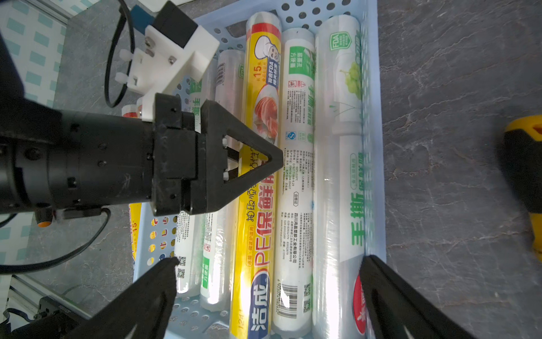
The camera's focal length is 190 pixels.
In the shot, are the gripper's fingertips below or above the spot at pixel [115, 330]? Above
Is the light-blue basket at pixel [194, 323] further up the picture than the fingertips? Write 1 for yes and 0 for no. 0
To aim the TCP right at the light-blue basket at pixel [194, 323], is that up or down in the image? Down
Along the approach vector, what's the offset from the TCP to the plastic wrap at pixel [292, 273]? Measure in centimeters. 6.0cm
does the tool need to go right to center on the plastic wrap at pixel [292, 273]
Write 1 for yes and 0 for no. 1
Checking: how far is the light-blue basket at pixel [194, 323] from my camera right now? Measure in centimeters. 20.6cm
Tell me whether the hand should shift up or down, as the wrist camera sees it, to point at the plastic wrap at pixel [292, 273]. Down
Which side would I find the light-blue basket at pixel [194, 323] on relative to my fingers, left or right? Left
